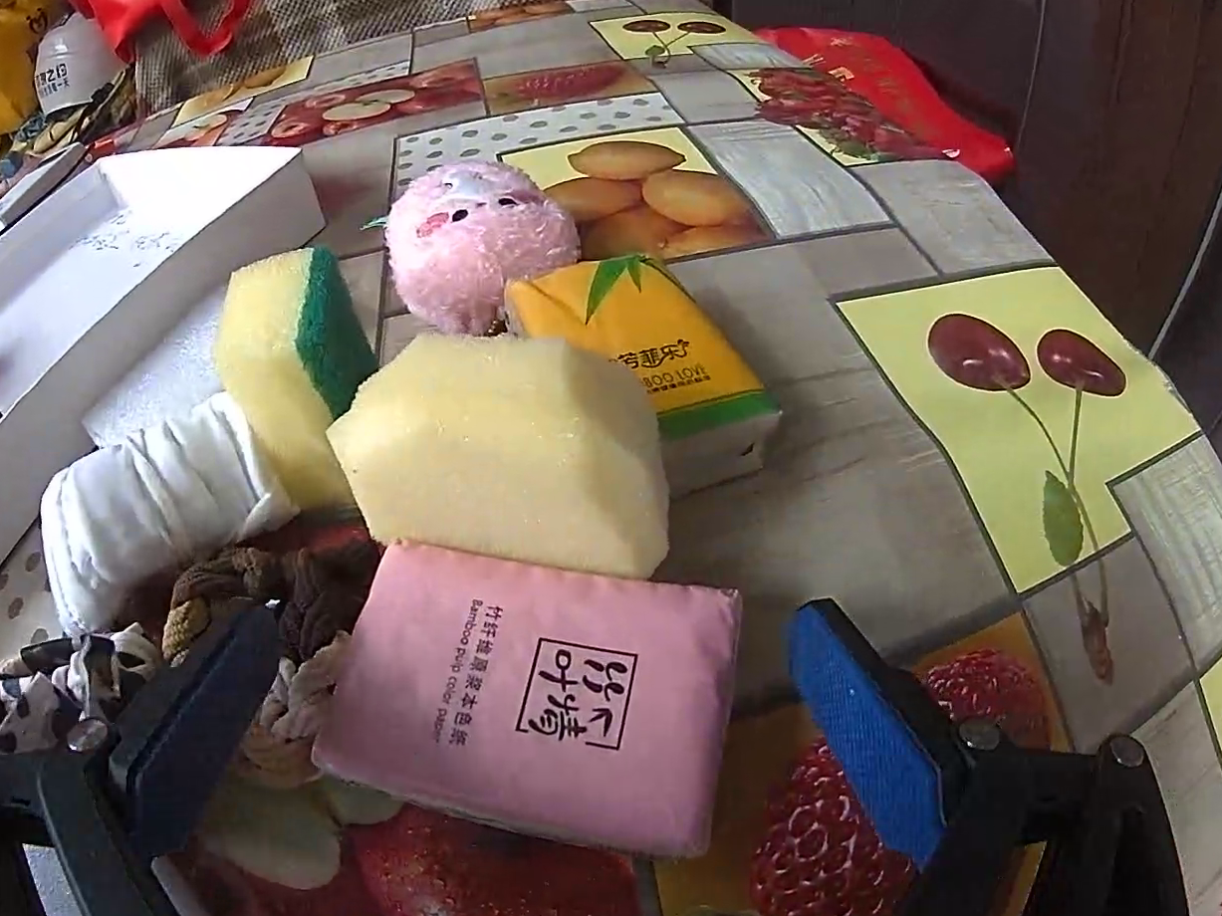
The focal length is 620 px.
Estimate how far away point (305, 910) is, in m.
0.094
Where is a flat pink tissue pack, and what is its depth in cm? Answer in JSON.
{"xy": [541, 698], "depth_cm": 9.7}
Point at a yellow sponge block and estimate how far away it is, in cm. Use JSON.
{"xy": [511, 449], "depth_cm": 9.8}
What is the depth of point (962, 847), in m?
0.044
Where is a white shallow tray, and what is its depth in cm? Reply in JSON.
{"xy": [43, 310], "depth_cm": 27.7}
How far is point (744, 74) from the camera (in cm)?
34.1
